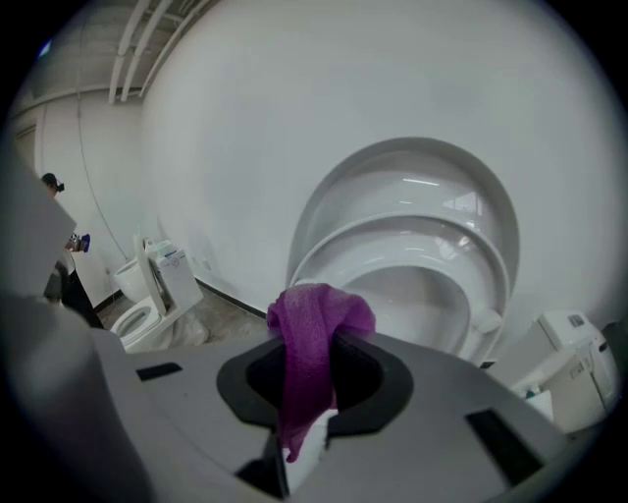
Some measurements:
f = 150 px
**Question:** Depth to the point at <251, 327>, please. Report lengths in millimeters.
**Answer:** About 1040 millimeters.

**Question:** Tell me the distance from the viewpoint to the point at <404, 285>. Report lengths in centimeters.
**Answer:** The point at <404, 285> sits about 23.5 centimeters away.

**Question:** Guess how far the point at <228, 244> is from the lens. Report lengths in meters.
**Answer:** It's roughly 0.898 meters from the lens.

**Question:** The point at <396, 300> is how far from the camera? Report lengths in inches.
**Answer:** I'd estimate 9.8 inches.

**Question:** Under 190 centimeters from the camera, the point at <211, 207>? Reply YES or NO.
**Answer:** YES

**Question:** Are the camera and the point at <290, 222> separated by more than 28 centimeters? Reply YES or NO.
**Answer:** YES

